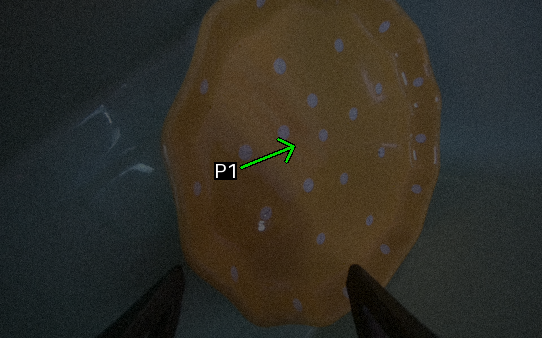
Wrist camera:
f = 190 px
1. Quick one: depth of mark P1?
11 centimeters
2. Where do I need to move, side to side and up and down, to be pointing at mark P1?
right: 2 centimeters and up: 5 centimeters
